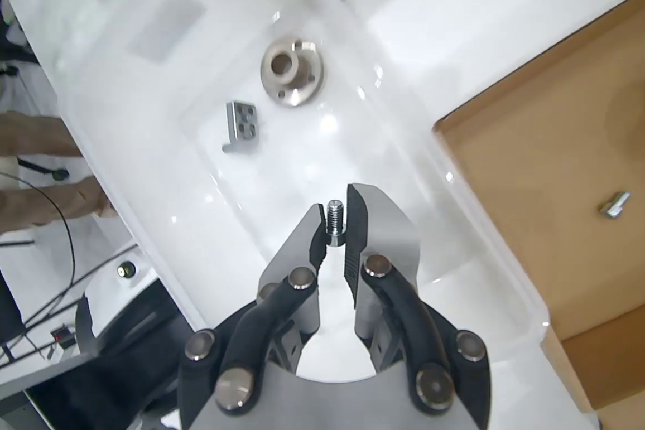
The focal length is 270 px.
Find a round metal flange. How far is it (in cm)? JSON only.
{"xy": [293, 72], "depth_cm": 22.8}
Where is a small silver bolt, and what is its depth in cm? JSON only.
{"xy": [333, 225], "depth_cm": 11.7}
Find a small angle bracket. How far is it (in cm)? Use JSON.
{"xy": [242, 126], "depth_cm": 24.2}
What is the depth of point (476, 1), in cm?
19.6
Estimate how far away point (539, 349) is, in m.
0.23
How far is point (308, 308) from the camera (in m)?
0.08
